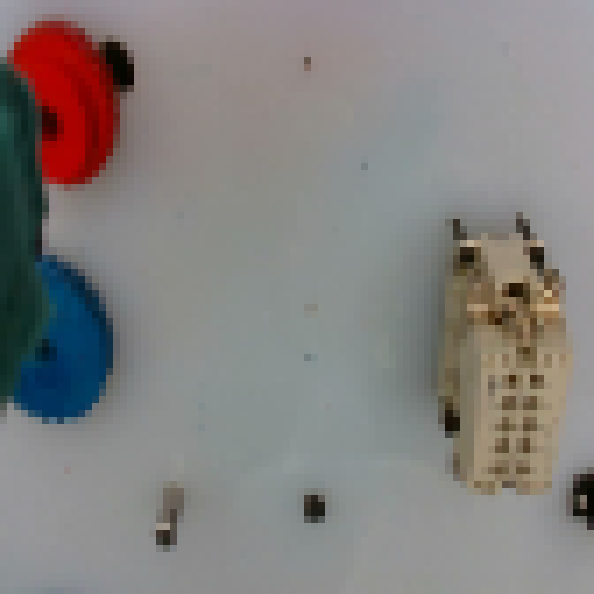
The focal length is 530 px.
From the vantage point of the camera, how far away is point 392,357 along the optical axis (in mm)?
286

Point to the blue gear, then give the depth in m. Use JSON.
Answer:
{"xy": [67, 335], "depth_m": 0.298}

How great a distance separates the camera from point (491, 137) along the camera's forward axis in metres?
0.240

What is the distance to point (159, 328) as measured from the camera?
300 mm

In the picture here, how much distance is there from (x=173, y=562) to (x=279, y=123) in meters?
0.307

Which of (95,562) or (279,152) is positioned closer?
(279,152)

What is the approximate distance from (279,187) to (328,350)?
0.300ft

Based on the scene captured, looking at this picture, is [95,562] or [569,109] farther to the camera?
[95,562]

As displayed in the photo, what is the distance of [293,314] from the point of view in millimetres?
286

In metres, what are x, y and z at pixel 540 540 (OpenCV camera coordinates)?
(0.155, 0.155, 0.303)

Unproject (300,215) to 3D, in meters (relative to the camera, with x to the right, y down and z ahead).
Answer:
(0.001, -0.043, 0.269)

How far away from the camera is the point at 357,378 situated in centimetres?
29.2

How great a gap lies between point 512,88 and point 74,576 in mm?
454

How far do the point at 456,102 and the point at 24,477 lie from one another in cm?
37.1

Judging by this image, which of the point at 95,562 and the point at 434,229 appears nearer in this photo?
the point at 434,229

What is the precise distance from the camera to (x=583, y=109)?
9.14 inches

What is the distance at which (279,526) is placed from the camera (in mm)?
329

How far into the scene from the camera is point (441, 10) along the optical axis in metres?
0.222
